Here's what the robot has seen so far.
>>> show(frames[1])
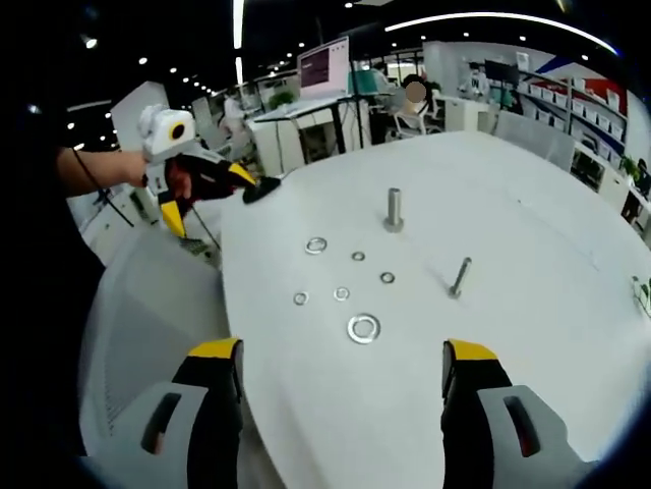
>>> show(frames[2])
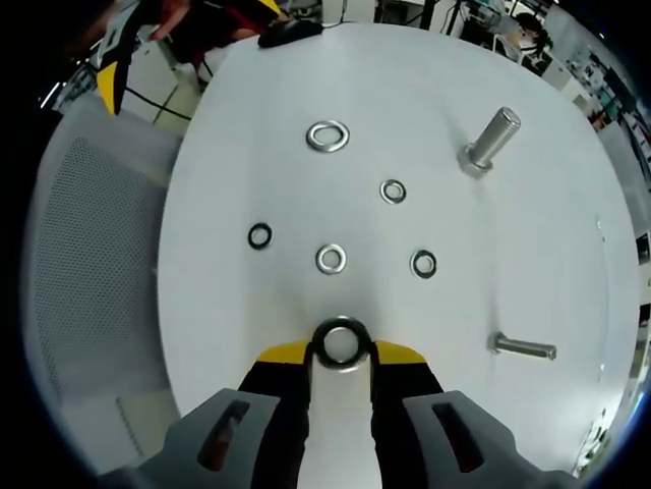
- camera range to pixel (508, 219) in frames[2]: 13.7 centimeters
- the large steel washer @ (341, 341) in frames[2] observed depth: 12.2 centimeters
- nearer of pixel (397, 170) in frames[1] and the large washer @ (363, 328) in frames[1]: the large washer @ (363, 328) in frames[1]
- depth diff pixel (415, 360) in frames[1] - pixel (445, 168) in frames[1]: -29.9 centimeters
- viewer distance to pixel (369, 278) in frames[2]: 13.1 centimeters
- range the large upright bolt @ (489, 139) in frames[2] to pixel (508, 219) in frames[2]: 7.0 centimeters
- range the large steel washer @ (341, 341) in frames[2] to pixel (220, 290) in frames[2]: 8.7 centimeters
